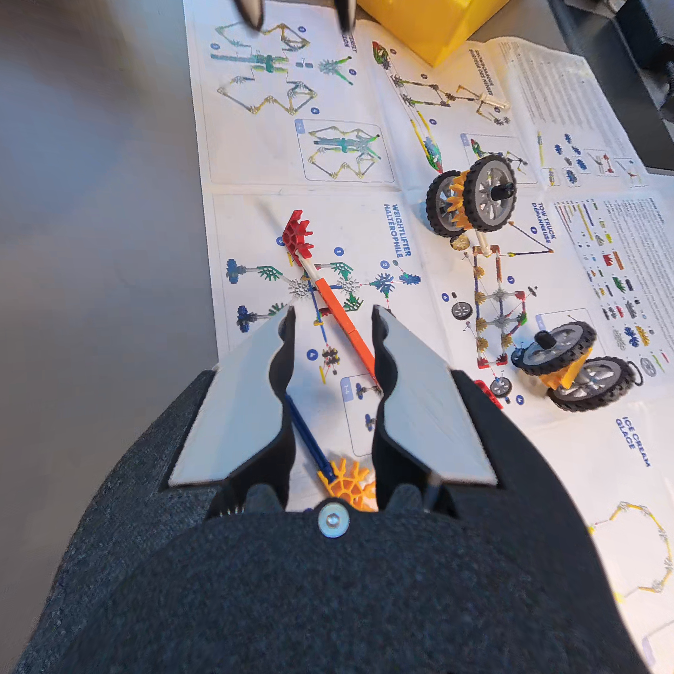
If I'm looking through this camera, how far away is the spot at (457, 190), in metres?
0.190 m from the camera.
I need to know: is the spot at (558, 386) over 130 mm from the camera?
yes
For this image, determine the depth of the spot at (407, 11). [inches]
It's about 9.4 in away.
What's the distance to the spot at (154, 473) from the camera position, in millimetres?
63 mm from the camera.
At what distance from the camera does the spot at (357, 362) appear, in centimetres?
The spot at (357, 362) sits about 17.5 cm away.
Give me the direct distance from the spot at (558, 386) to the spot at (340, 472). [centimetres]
Straight line: 16.4 cm.
